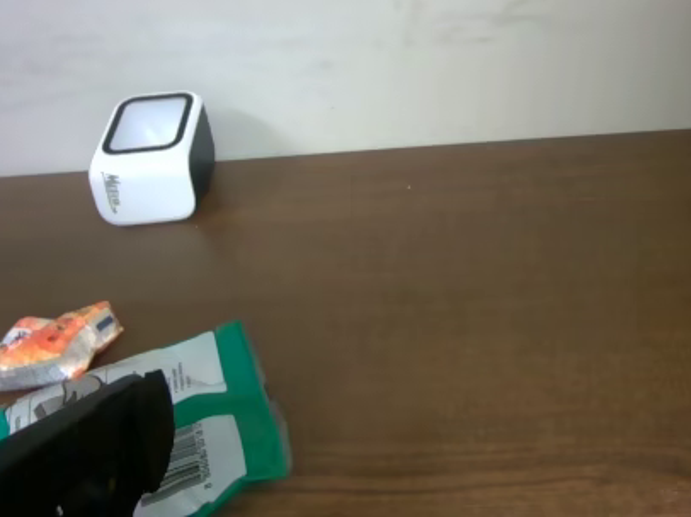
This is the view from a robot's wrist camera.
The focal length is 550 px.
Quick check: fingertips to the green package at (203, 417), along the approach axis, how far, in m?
0.145 m

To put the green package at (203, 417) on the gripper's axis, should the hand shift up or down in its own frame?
down

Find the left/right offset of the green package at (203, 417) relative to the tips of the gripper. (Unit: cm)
left by 11.9 cm

